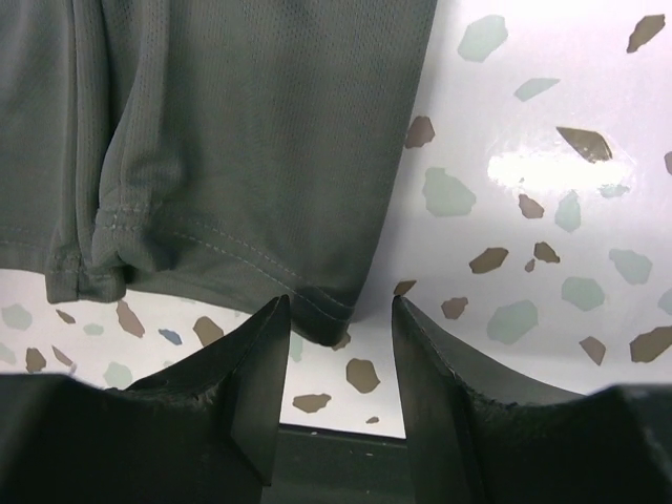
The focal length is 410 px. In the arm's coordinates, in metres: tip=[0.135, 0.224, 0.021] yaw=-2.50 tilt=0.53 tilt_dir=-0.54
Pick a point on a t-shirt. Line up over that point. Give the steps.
T-shirt: pixel (202, 149)
Spot straight below the gripper: (342, 303)
Error right in the picture ≈ -0.051 m
Error up in the picture ≈ 0.053 m
Picture right, in the arm's axes = (cos(yaw), sin(yaw)) = (cos(-2.50), sin(-2.50)) = (-0.801, -0.598)
Picture up, in the arm's axes = (-sin(yaw), cos(yaw)) = (0.598, -0.801)
Move = error right * picture right + error up * picture up = -0.051 * (-0.801, -0.598) + 0.053 * (0.598, -0.801) = (0.073, -0.012) m
Target = tip + move = (0.135, 0.224) + (0.073, -0.012) = (0.208, 0.212) m
Length of the move = sqrt(0.073^2 + (-0.012)^2) = 0.074 m
Lined up before the move (within 0.02 m)? 0.074 >= 0.02, so no
